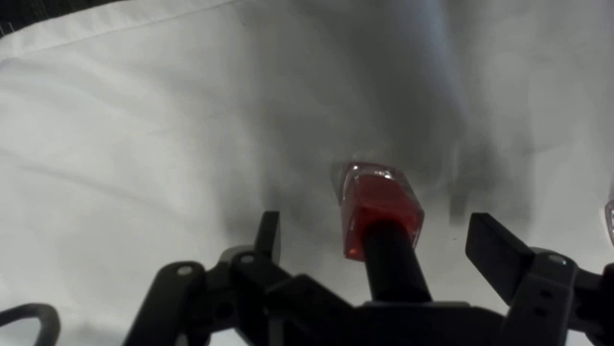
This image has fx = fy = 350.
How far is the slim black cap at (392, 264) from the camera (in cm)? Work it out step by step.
Physical span: about 1.7 cm
Opposite edges: (366, 271), (417, 259)
Span in pixels = sqrt((417 - 366)^2 + (271 - 259)^2) = 52 px
Depth = focal length * physical span / span in pixels = 350 * 1.7 / 52 = 11.4 cm
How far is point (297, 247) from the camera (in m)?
0.185
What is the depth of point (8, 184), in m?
0.176
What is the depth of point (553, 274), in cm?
10.8
